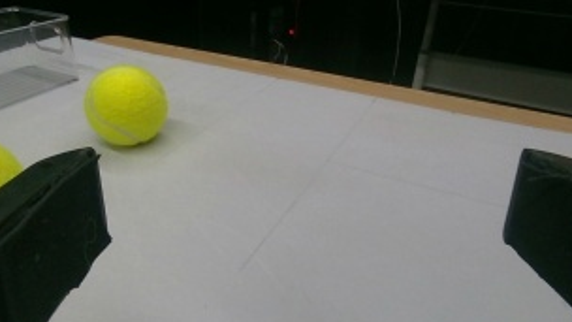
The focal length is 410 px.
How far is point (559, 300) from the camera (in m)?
0.212
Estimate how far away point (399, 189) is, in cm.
29.7
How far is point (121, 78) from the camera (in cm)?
31.6
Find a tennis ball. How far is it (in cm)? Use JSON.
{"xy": [125, 93], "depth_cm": 31.2}
